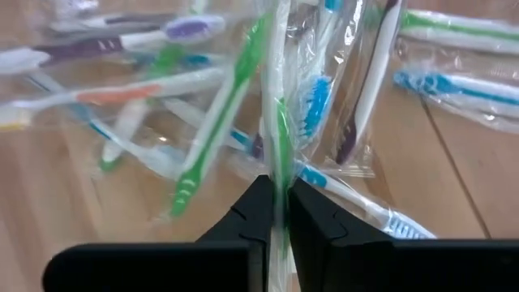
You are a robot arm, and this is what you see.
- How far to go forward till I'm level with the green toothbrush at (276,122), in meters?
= 0.028
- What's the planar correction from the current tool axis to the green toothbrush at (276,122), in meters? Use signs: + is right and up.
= (-0.002, 0.021)
